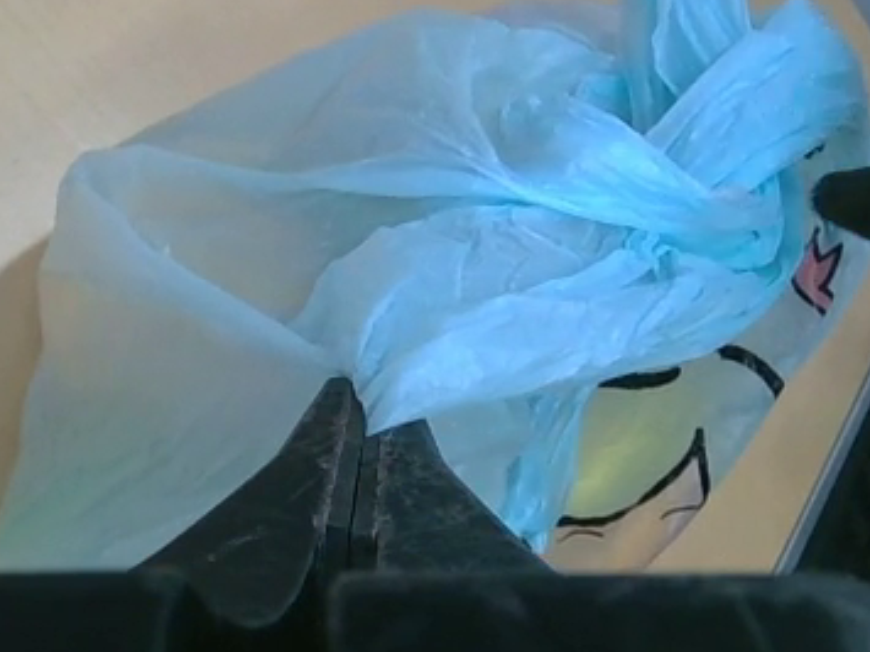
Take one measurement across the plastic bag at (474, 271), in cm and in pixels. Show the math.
True size ≈ 25.8 cm
Opposite edges: (11, 491), (862, 88)
Apparent size = √((862 - 11)² + (491 - 88)²) = 942 px
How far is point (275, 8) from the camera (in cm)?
38.8
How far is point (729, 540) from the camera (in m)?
0.465
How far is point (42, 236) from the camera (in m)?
0.319
